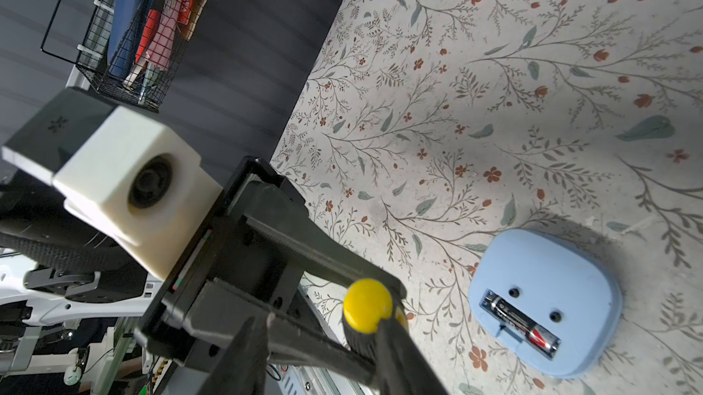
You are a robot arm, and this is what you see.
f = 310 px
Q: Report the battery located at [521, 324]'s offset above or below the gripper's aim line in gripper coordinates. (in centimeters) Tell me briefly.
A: Shift 13.6 centimeters down.
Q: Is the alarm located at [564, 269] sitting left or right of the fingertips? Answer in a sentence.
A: To reach the alarm located at [564, 269], the hand has to go right.
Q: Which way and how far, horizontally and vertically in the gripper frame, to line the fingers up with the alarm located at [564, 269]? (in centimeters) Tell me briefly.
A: Shift 18.4 centimeters right and 9.0 centimeters down.
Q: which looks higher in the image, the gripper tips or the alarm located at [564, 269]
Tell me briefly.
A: The alarm located at [564, 269] is higher in the image.
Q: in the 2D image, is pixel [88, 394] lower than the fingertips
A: Yes.
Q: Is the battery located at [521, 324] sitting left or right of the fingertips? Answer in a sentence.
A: To reach the battery located at [521, 324], the hand has to go right.
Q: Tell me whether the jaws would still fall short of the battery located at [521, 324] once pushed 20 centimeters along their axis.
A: No
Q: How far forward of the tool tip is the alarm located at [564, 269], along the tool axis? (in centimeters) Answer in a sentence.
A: Along the tool axis, the alarm located at [564, 269] sits beyond the tool tip by 11.5 centimeters.
